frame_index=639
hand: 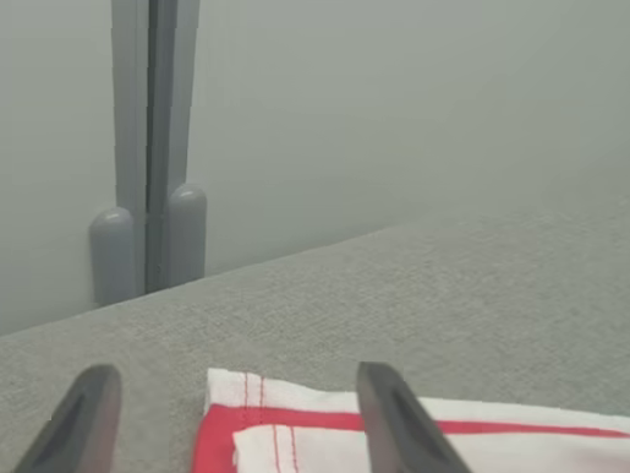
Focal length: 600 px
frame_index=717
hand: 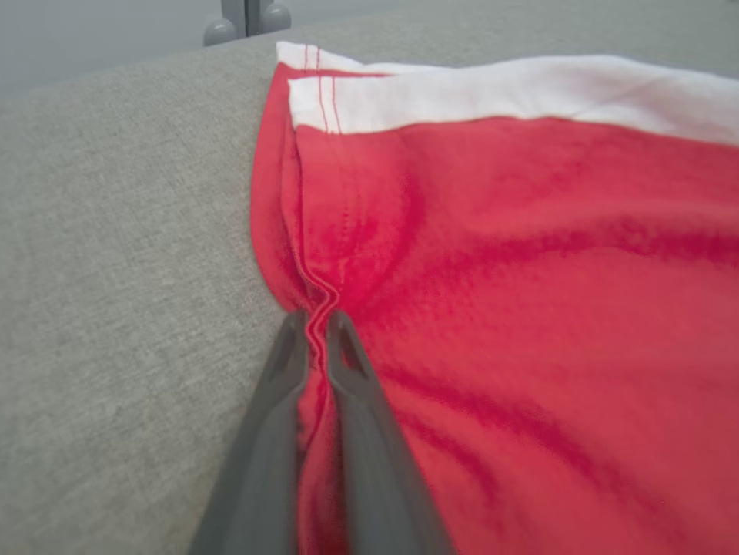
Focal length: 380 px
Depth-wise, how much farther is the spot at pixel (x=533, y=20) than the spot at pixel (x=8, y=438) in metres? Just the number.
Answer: 0.151
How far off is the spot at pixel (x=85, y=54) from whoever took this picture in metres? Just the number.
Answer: 0.347
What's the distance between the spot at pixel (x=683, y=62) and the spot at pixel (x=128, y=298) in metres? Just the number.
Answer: 0.304
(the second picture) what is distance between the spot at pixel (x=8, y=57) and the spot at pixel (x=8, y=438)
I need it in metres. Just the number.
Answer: 0.424
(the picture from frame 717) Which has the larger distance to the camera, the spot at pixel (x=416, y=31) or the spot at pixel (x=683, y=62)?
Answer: spot at pixel (x=683, y=62)
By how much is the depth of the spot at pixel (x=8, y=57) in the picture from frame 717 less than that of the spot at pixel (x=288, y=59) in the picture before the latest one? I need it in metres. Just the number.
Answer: 0.228
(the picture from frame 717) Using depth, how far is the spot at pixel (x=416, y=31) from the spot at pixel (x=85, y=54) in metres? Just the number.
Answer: 0.361
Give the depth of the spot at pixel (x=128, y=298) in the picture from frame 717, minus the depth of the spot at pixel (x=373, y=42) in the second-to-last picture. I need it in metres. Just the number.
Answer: -0.497
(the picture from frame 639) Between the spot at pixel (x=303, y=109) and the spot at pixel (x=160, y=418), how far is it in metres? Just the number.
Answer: 0.440
